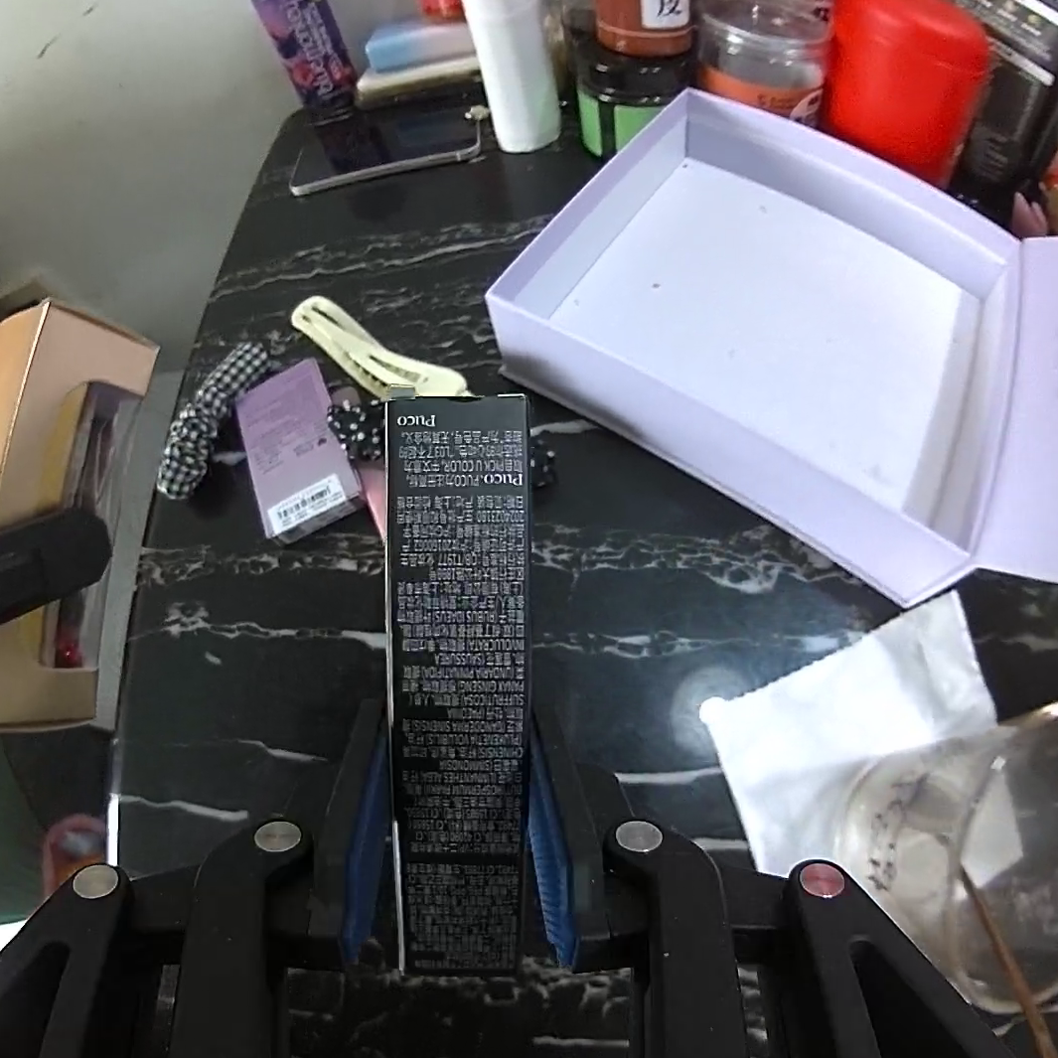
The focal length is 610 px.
(1) What would you say the width of the black carton is (cm)? Digits only.
Solution: 2.5
(2) How far away from the viewer does the black carton sit (cm)? Digits only.
Solution: 10.6
